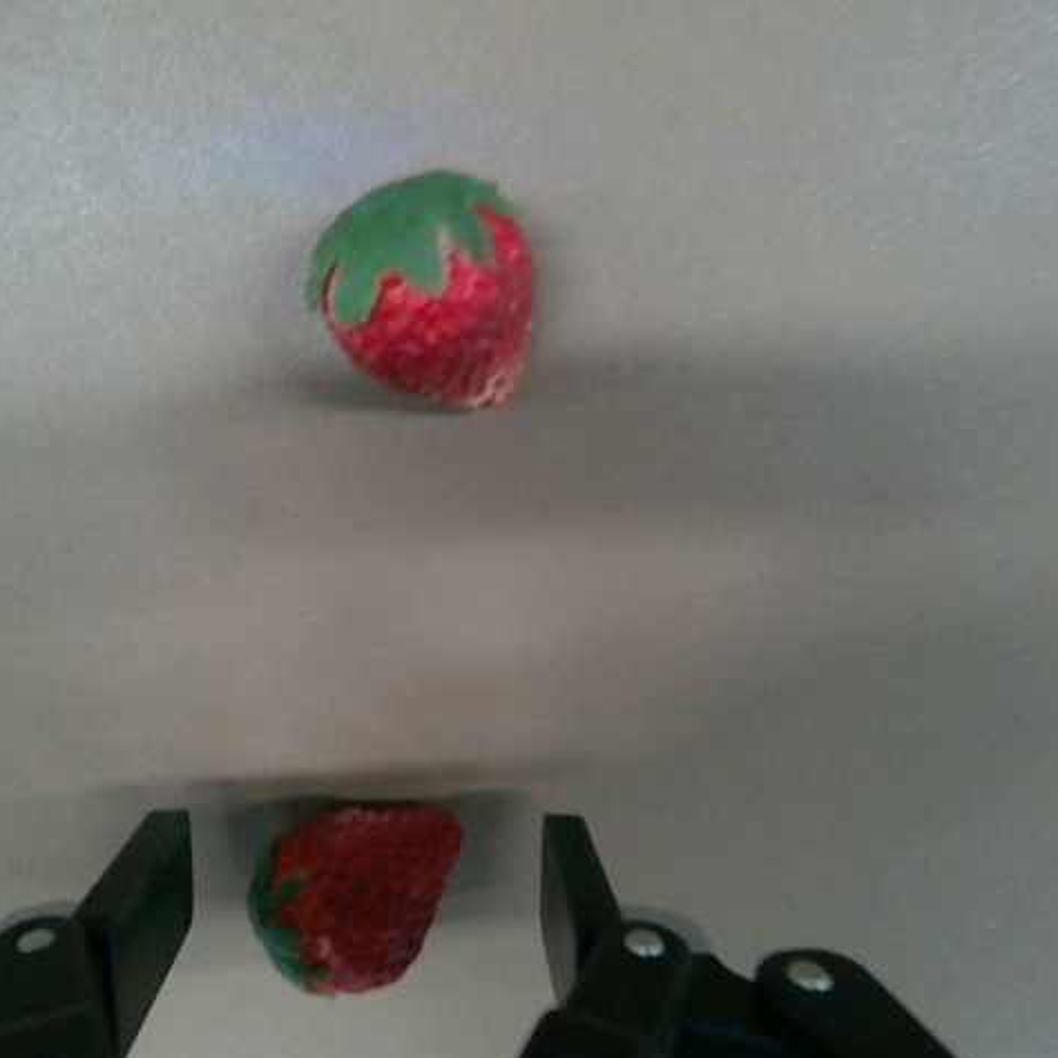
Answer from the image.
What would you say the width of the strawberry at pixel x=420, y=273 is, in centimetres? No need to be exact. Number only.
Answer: 3
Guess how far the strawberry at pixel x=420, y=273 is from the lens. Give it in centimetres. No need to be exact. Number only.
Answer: 11
